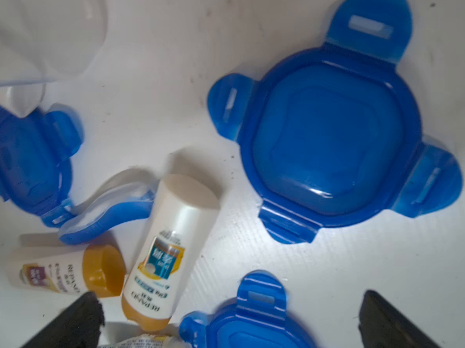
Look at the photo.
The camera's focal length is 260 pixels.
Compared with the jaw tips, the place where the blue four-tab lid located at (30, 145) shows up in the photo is higher.
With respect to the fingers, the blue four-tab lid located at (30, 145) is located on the left.
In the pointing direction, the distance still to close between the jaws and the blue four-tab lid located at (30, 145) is 126 millimetres.
